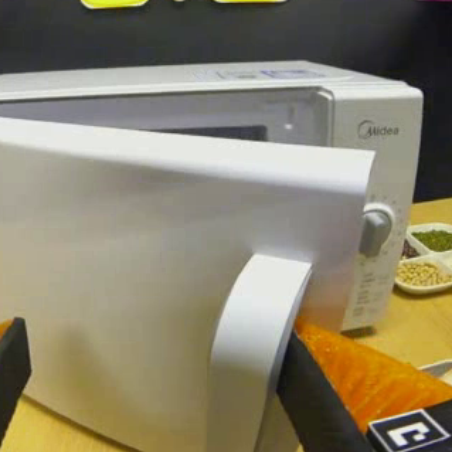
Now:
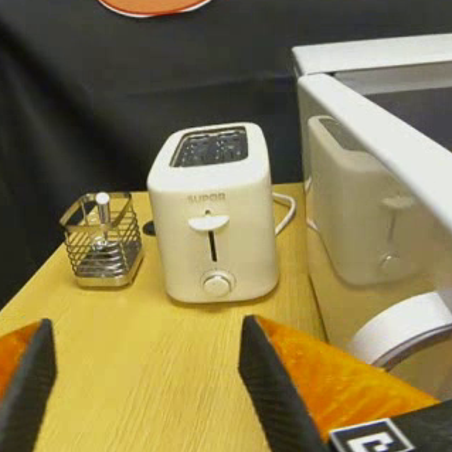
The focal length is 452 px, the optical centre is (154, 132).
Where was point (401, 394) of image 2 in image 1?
on the gripper
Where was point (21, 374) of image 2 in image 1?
on the gripper
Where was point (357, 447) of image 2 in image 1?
on the gripper
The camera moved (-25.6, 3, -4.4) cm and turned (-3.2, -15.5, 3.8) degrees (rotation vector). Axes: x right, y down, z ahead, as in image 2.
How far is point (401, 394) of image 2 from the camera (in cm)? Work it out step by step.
Same point in image 1: it moves with the camera, so can't triangulate
Estimated depth ~ 7.9 cm
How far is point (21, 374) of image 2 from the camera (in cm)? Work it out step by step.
Same point in image 1: it moves with the camera, so can't triangulate
Estimated depth ~ 10.1 cm
